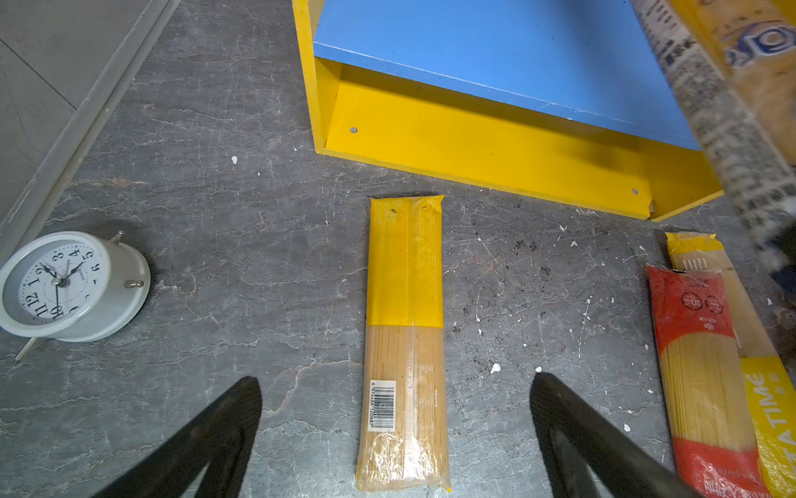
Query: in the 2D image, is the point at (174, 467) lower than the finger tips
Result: yes
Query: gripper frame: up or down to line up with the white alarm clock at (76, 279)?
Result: down
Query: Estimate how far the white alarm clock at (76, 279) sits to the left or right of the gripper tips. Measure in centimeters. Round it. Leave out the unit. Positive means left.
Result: 27
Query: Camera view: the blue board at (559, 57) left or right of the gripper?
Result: right
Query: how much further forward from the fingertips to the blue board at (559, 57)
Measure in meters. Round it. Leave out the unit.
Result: 0.26
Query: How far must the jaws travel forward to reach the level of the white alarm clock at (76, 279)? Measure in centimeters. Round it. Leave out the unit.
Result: 13
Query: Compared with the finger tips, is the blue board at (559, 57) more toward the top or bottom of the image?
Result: top
